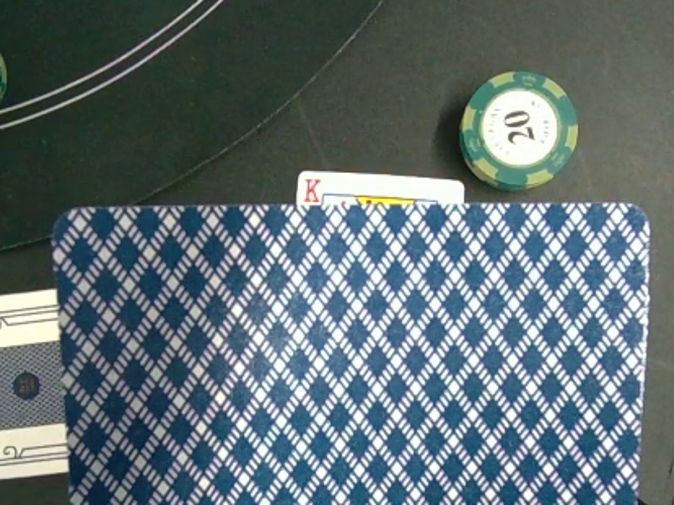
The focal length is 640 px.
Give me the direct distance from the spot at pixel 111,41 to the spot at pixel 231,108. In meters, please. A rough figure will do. 0.05
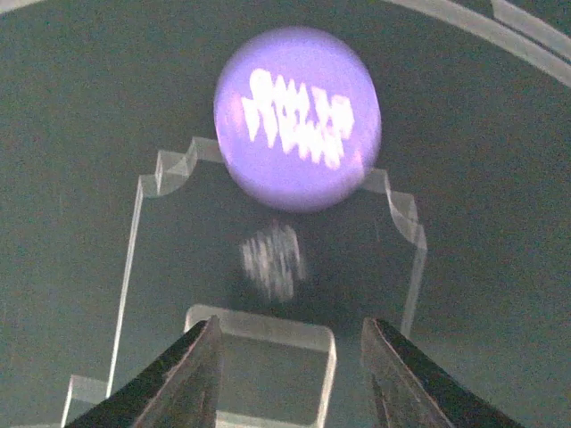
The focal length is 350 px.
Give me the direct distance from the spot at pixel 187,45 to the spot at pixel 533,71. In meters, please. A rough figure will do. 0.10
